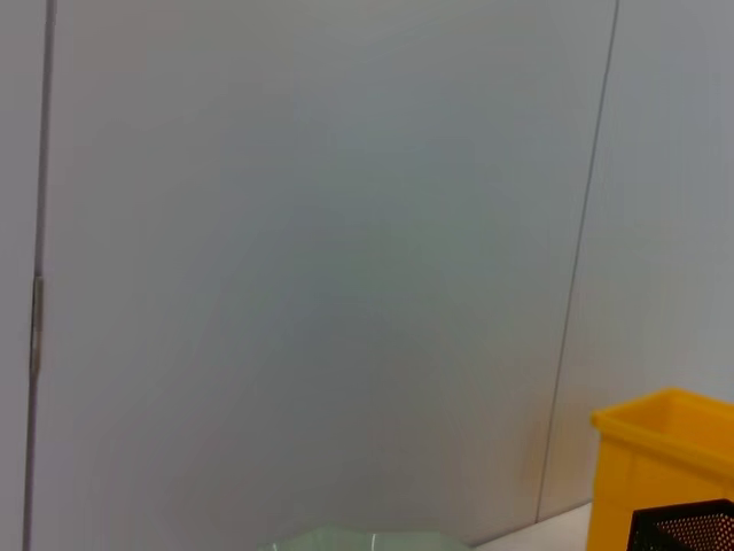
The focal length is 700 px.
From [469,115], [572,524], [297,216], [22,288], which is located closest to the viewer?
[22,288]

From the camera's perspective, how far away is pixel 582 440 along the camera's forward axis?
62.0cm

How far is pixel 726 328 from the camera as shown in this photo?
78.4 cm

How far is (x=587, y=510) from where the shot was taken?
0.63 m

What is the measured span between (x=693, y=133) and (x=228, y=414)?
50.4cm

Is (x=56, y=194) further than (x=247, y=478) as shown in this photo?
No

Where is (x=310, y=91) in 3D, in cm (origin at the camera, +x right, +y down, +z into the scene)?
(-2.6, -10.1, 37.8)

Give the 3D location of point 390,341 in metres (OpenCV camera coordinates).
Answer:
(0.020, 0.040, 0.445)

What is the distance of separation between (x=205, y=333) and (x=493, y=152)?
0.756 feet

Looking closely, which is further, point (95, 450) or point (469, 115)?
point (469, 115)

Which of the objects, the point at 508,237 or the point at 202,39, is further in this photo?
the point at 508,237

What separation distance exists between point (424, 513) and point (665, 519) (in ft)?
0.55

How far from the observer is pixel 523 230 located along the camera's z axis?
0.51m

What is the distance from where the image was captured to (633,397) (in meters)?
0.67

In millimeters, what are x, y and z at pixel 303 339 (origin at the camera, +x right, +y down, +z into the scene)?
(-32, 36, 406)

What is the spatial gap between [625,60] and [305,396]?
0.37 m

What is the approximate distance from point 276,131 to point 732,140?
1.753ft

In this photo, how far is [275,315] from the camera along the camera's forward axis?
0.39 metres

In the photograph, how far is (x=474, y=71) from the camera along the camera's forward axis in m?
0.45

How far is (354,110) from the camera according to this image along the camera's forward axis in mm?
395

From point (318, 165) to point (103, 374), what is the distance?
15.6 centimetres

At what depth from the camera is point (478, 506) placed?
0.54m

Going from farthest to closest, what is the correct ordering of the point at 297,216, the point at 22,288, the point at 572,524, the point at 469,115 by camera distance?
the point at 572,524, the point at 469,115, the point at 297,216, the point at 22,288
